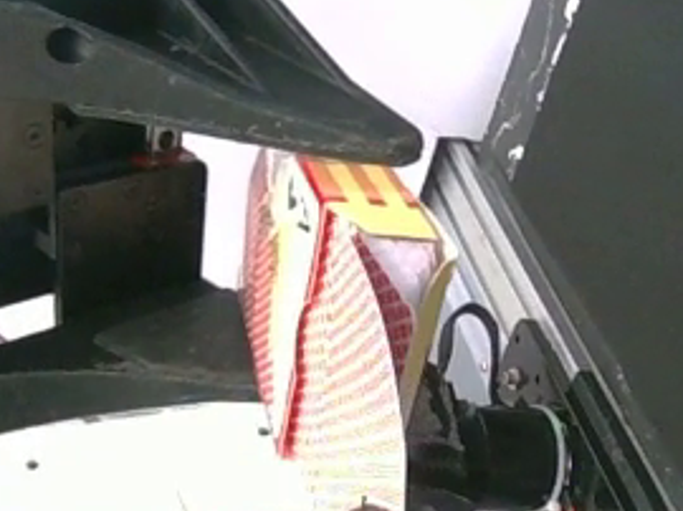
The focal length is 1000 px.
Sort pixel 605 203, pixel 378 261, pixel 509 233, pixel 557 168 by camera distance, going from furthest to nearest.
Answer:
pixel 509 233
pixel 557 168
pixel 605 203
pixel 378 261

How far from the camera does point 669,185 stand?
1.669 feet

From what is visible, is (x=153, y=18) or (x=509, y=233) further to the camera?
(x=509, y=233)

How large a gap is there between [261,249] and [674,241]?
11.82 inches

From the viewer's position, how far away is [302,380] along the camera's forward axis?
22.2 cm

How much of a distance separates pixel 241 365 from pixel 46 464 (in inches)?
10.97

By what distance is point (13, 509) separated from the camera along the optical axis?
0.50 meters

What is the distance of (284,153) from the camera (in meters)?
0.24

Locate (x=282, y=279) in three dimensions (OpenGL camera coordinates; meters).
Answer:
(-0.014, -0.006, -0.240)

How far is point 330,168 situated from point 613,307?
0.35m

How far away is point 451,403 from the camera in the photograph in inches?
21.43

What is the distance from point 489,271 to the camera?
0.71 m

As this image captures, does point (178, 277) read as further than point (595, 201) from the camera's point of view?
No

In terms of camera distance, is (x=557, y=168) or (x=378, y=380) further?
(x=557, y=168)

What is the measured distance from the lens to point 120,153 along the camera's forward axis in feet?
0.90

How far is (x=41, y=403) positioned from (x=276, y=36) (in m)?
0.11

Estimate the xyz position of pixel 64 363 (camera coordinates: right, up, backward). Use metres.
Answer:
(-0.072, -0.028, -0.263)

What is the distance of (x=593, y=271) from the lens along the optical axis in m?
0.57

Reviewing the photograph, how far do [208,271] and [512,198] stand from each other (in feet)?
0.87

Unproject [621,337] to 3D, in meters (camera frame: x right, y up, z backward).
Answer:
(0.153, -0.045, -0.534)

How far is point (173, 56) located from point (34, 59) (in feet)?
0.13

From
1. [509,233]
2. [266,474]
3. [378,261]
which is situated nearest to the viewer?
[378,261]

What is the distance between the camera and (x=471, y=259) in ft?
2.44
